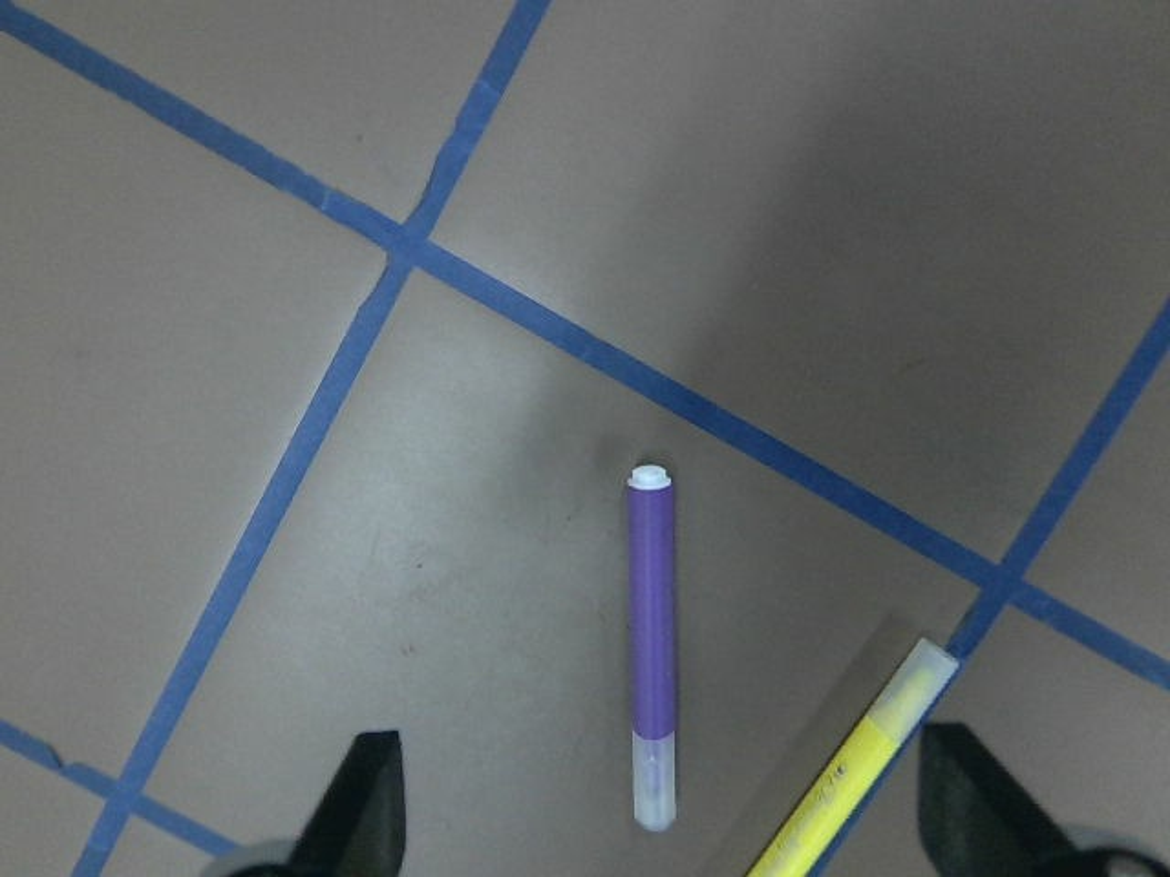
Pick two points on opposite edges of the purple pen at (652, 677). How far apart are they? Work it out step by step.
Physical size ~ 13.8 cm
Edges: (650, 466), (654, 830)
Size in pixels = sqrt((654 - 650)**2 + (830 - 466)**2) = 364 px
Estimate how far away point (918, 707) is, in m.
0.30
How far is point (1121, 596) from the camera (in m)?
0.30
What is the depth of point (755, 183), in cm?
28.4
